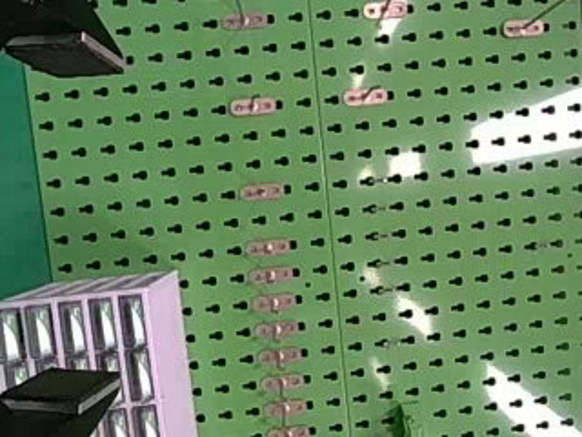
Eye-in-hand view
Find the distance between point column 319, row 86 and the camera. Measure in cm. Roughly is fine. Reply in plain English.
69 centimetres from the camera.
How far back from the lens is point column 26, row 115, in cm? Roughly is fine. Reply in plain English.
I'd estimate 68 centimetres.
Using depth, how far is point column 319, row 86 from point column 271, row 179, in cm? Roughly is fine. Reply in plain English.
About 18 centimetres apart.
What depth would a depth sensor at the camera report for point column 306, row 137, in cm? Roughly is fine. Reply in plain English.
69 centimetres or so.
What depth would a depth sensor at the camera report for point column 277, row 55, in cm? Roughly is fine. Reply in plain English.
About 69 centimetres.
